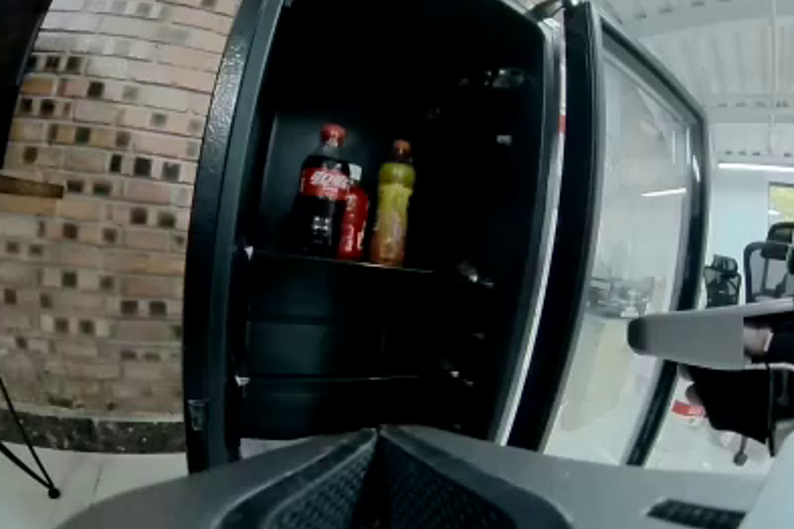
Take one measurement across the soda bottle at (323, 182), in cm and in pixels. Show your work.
Physical size ≈ 16.4 cm
Opposite edges: (309, 254), (336, 125)
Size in pixels = √((336 − 309)² + (254 − 125)²) = 132 px
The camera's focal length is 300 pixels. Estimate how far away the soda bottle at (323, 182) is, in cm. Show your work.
Depth = focal length × physical size / size in pixels = 300 × 16.4 / 132 = 37.3 cm
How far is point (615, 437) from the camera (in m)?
0.432
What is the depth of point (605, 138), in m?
0.277
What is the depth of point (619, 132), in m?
0.310
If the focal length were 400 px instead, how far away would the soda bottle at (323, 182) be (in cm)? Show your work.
Depth = focal length × physical size / size in pixels = 400 × 16.4 / 132 = 49.7 cm
